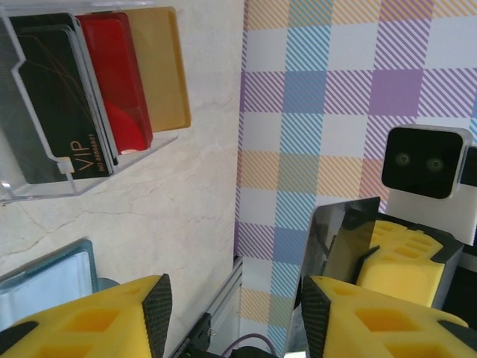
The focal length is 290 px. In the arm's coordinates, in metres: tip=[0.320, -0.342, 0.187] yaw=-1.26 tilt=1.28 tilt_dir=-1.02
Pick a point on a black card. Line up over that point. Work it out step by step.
Black card: at (50, 74)
Going straight down, the gripper lands: left of the picture
Gap right in the picture ≈ 0.050 m
Gap up in the picture ≈ 0.077 m
Picture right, in the arm's axes = (cos(yaw), sin(yaw)) = (cos(-1.26), sin(-1.26)) = (0.306, -0.952)
Picture up, in the arm's axes = (-sin(yaw), cos(yaw)) = (0.952, 0.306)
Move = gap right · picture right + gap up · picture up = 0.050 · (0.306, -0.952) + 0.077 · (0.952, 0.306) = (0.089, -0.024) m
Goal = tip + move = (0.320, -0.342) + (0.089, -0.024) = (0.409, -0.366) m
Distance to move = √(0.089² + (-0.024)²) = 0.092 m
Lined up before the move (within 0.02 m)? 0.092 ≥ 0.02, so no
